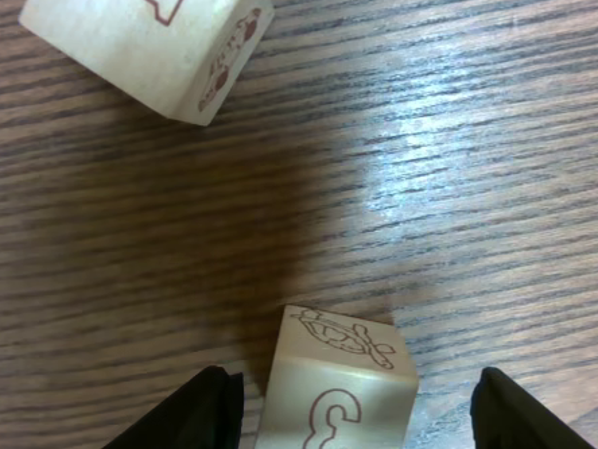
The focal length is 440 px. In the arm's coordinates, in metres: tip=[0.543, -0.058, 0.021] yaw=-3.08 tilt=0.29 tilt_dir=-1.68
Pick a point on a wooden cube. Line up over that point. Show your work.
Wooden cube: at (342, 391)
Where the gripper would land: (337, 391)
Offset right in the image ≈ 0.001 m
Offset up in the image ≈ 0.005 m
Image right, in the arm's axes = (cos(yaw), sin(yaw)) = (cos(-3.08), sin(-3.08)) = (-0.998, -0.062)
Image up, in the arm's axes = (-sin(yaw), cos(yaw)) = (0.062, -0.998)
Move = offset right × image right + offset up × image up = 0.001 × (-0.998, -0.062) + 0.005 × (0.062, -0.998) = (-0.001, -0.005) m
Goal = tip + move = (0.543, -0.058) + (-0.001, -0.005) = (0.542, -0.063) m
Distance to move = √((-0.001)² + (-0.005)²) = 0.005 m
Lined up already (within 0.02 m)? 0.005 < 0.02, so yes
